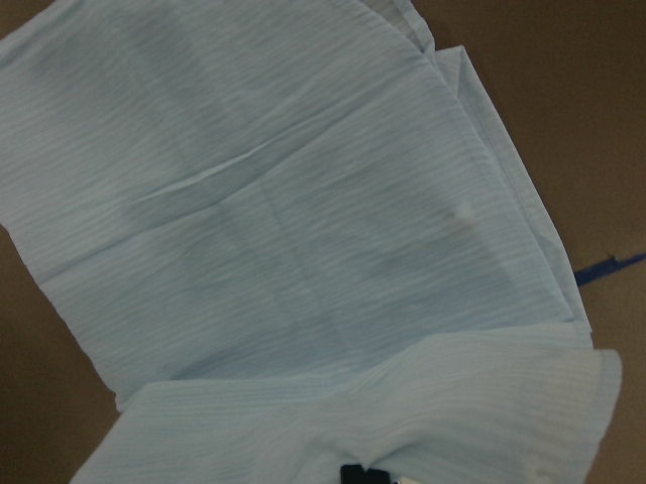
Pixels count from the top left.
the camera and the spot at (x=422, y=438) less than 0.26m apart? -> yep
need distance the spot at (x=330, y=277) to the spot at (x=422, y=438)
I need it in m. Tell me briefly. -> I'd say 0.172m.
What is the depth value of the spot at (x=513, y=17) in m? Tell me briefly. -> About 0.280m.
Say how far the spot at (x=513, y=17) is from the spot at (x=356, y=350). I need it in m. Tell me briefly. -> Estimated: 0.243m.
